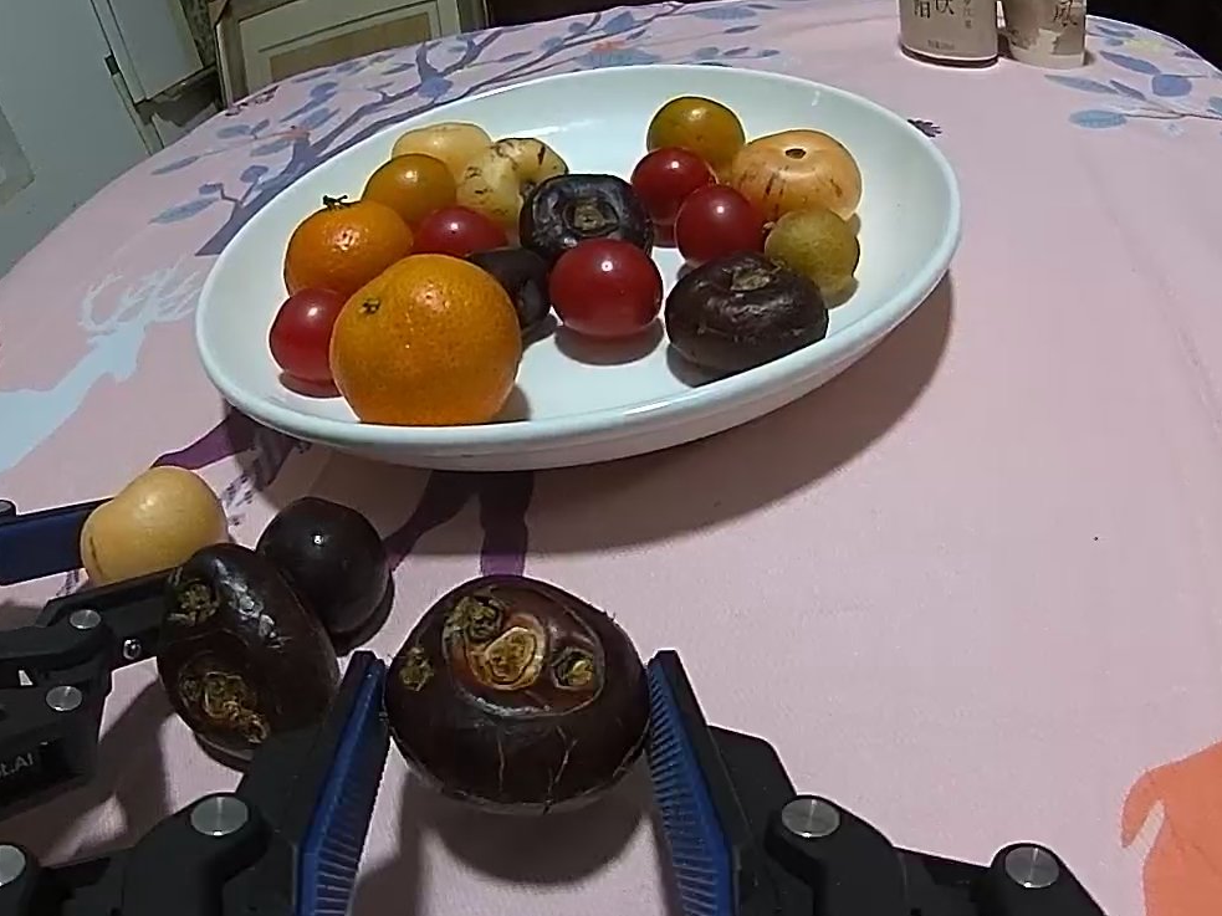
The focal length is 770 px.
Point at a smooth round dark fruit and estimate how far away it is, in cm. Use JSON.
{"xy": [330, 554], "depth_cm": 16.7}
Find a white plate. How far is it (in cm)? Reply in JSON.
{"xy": [627, 409], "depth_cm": 15.0}
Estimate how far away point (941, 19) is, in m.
0.34
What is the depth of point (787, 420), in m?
0.19
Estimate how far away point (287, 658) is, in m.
0.15
